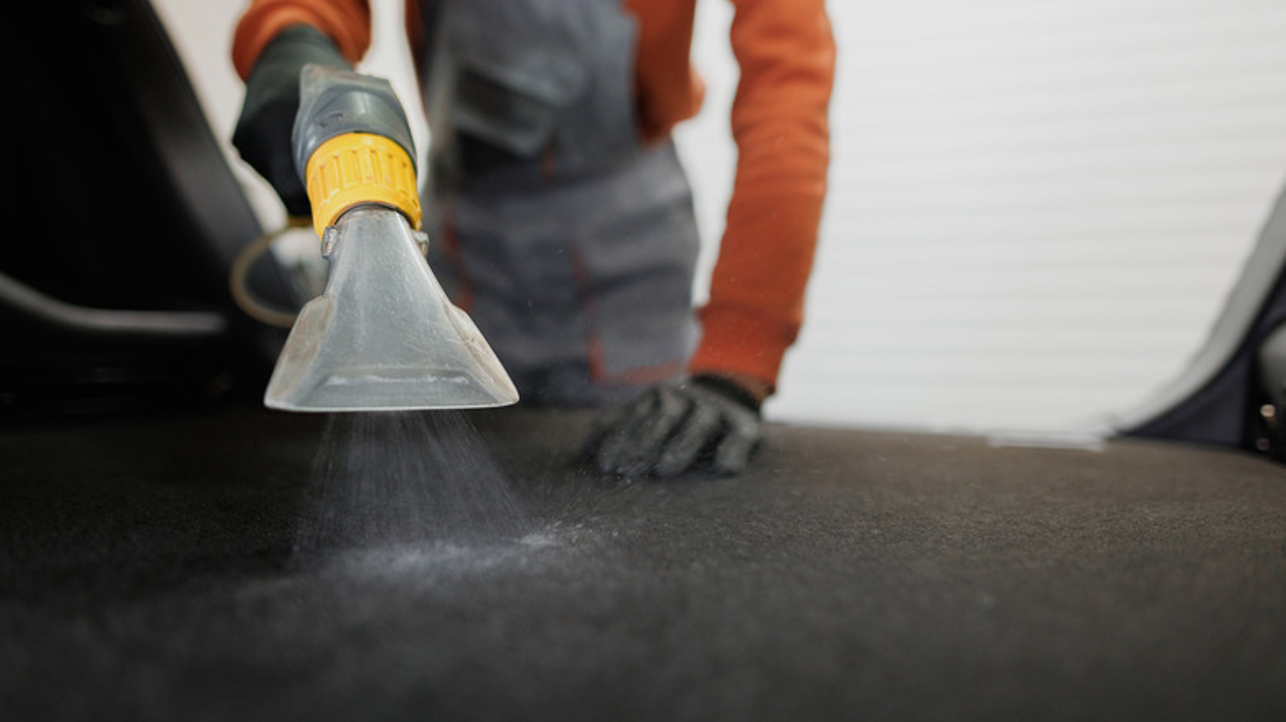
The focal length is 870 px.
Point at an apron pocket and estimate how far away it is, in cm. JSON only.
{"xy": [515, 101], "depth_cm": 75.7}
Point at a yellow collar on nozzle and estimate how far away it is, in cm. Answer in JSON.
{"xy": [360, 178], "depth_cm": 40.1}
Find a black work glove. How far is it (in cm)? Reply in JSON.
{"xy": [281, 109], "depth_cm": 46.3}
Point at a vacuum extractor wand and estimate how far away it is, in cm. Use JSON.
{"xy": [373, 271], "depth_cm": 38.5}
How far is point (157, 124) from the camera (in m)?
0.84
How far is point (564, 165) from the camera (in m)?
0.79
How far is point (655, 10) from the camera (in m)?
0.75
